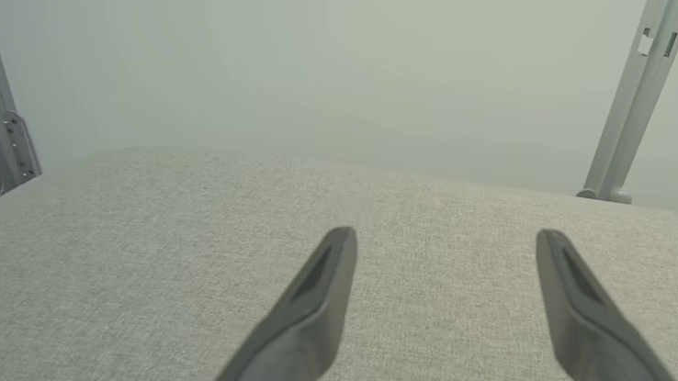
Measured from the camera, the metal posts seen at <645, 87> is six hundred nine millimetres away.
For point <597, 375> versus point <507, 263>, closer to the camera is point <597, 375>.
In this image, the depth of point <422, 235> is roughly three hundred twenty-five millimetres.
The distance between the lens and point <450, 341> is two hundred thirty-five millimetres.
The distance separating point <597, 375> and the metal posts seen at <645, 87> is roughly seven hundred twelve millimetres.
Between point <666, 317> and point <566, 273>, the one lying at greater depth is point <666, 317>.
